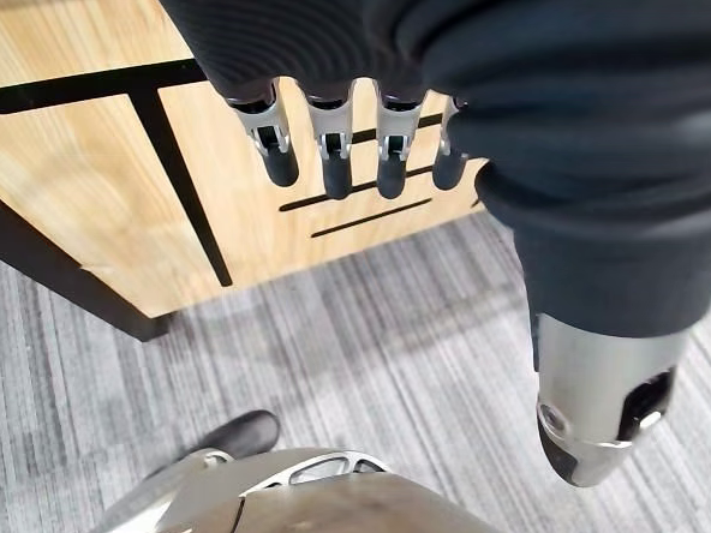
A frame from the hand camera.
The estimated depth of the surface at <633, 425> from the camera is 87 mm.
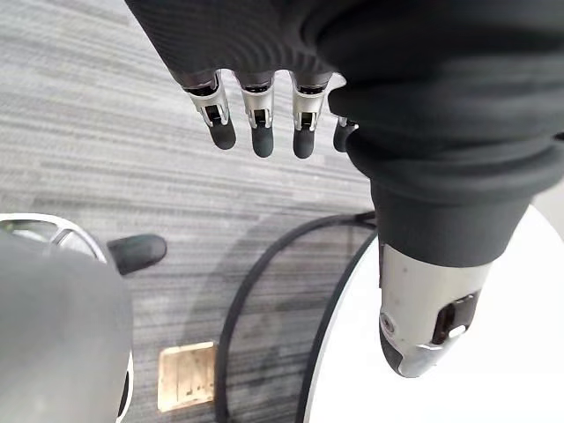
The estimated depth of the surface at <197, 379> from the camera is 539 mm.
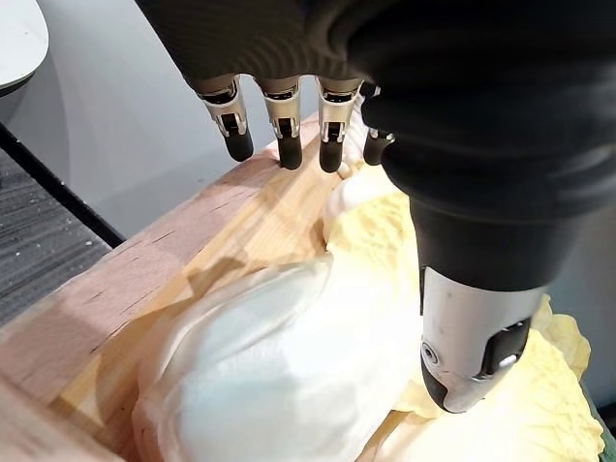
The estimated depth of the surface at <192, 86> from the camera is 106 mm.
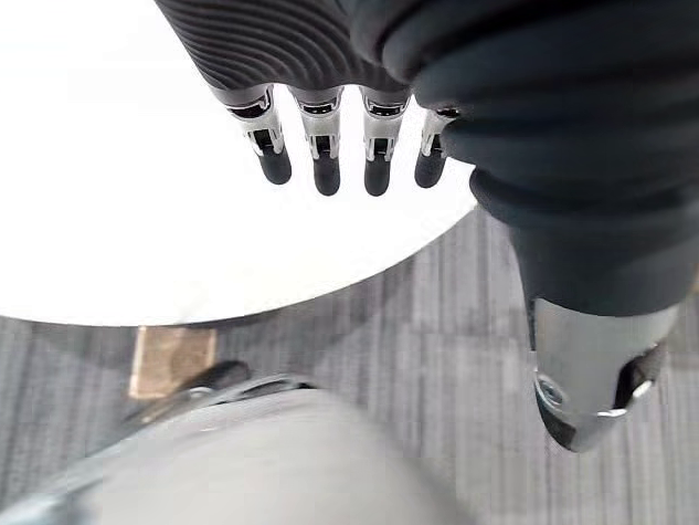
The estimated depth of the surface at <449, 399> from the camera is 694 mm.
